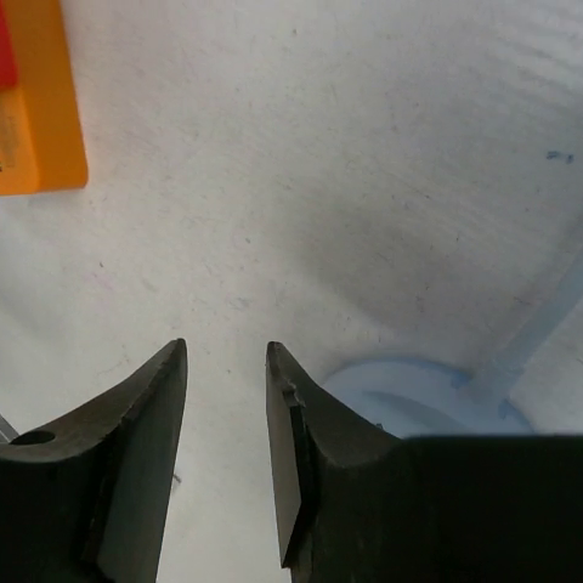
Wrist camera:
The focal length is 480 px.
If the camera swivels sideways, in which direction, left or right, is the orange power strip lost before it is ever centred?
right

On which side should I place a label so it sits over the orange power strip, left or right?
left

